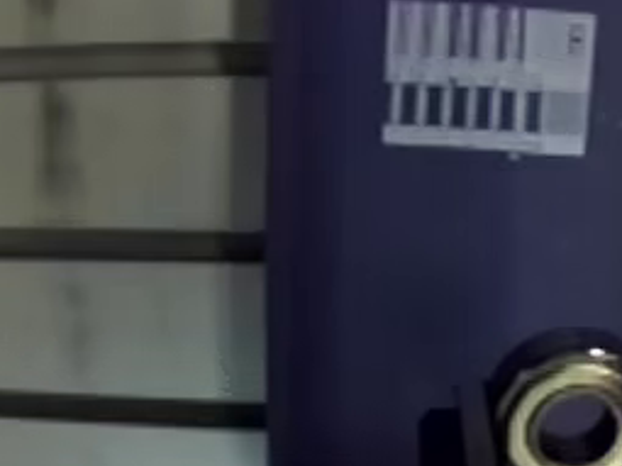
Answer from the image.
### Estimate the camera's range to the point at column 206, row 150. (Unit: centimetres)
24.1 centimetres

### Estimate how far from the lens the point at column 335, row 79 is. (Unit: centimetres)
22.6 centimetres

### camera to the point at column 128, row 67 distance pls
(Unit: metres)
0.241 metres

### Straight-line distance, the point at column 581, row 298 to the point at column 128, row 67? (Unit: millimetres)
133 millimetres

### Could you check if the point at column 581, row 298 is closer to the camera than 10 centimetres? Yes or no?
No

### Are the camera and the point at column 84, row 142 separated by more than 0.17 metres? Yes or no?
Yes

